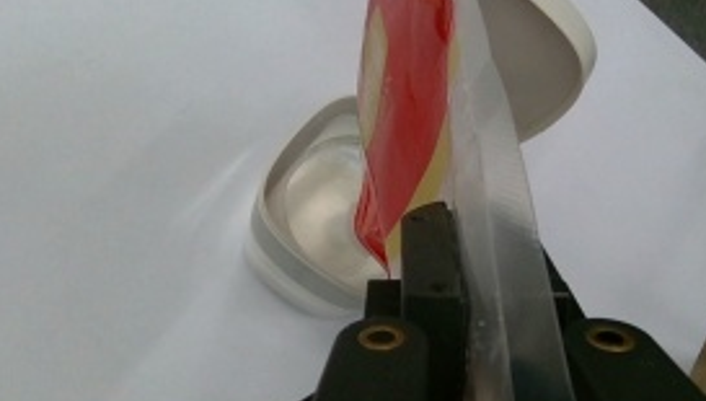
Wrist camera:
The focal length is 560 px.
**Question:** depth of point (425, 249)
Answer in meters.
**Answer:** The camera is 0.095 m from point (425, 249).

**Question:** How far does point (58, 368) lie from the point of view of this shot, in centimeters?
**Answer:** The depth is 27.4 cm.

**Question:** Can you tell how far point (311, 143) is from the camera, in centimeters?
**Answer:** It's roughly 24.2 cm from the lens.

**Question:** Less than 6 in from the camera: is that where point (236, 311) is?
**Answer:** no

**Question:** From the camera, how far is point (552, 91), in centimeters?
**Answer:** Estimated at 19.1 cm.

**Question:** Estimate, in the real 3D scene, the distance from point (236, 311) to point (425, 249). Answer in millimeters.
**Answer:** Looks like 222 mm.

